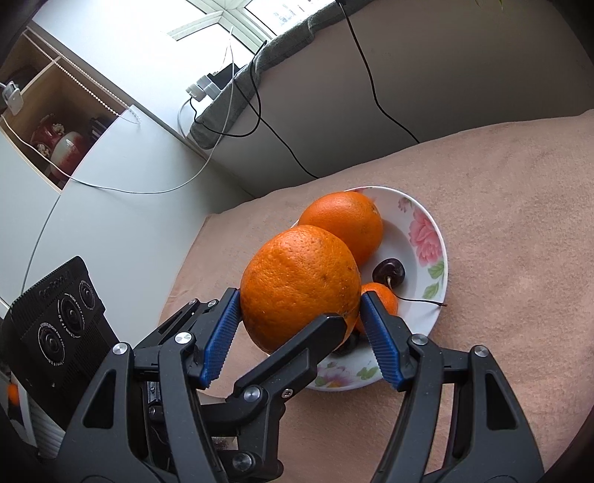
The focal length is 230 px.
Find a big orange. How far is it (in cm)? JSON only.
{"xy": [304, 274], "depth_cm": 9.9}
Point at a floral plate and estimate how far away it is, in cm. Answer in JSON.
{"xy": [413, 239], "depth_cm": 15.8}
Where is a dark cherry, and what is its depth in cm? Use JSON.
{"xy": [390, 269], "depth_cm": 15.6}
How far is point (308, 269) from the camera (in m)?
0.10
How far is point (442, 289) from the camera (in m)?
0.11
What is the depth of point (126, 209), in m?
0.43
